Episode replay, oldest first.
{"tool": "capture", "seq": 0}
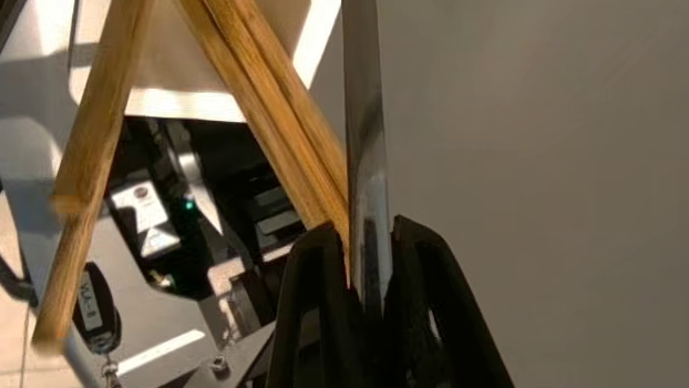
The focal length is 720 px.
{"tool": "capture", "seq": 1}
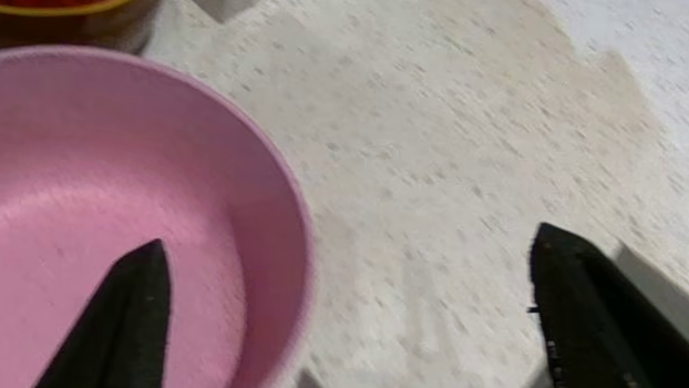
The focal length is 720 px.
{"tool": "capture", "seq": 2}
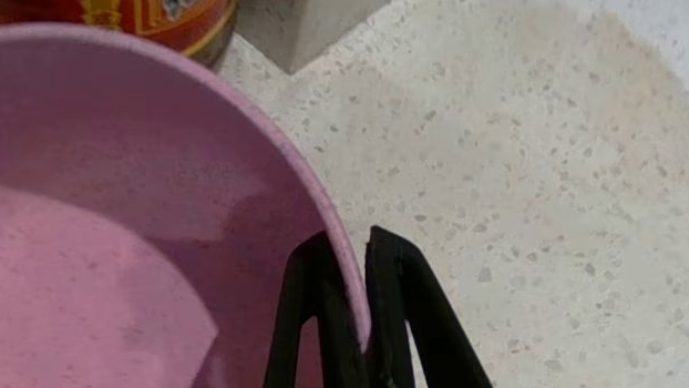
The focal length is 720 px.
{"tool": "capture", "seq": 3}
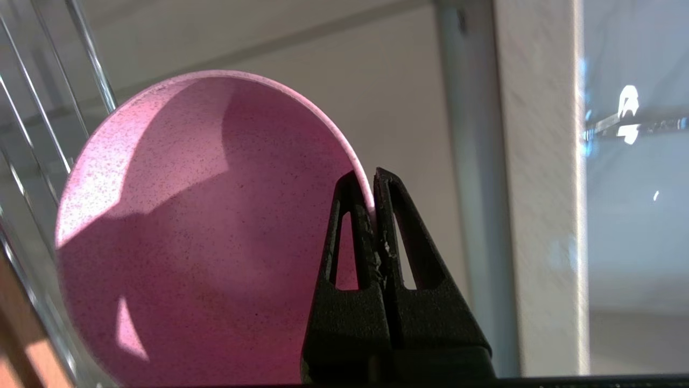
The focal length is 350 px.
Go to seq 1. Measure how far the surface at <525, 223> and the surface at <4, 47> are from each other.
roughly 18 cm
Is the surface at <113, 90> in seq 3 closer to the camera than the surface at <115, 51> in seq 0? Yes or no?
no
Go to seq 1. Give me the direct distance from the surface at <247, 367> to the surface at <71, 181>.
roughly 8 cm
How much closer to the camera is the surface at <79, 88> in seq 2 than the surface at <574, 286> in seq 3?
10 cm
